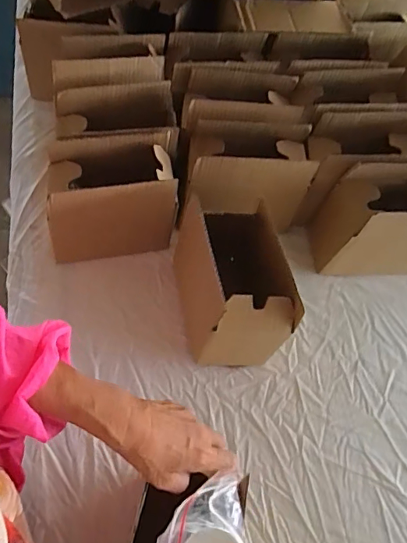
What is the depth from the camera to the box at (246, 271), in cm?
61.6
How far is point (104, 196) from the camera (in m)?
0.633
